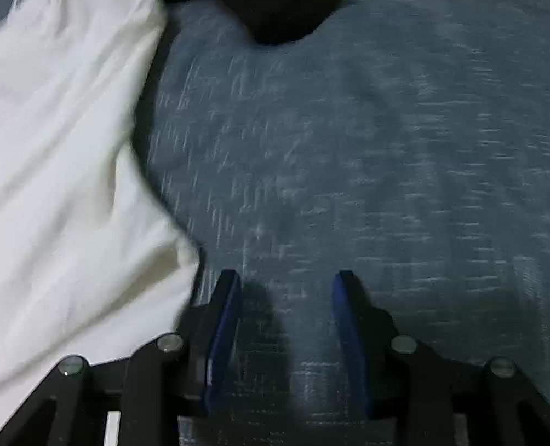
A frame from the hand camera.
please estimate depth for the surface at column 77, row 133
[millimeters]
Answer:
Approximately 187mm.
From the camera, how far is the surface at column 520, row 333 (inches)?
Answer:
Approximately 4.3in.
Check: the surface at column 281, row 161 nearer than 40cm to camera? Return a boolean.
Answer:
True
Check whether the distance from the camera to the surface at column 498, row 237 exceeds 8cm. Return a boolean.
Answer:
True
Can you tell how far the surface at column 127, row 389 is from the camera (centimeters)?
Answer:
Approximately 6.4cm.
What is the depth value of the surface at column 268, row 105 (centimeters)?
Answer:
Approximately 18.6cm.
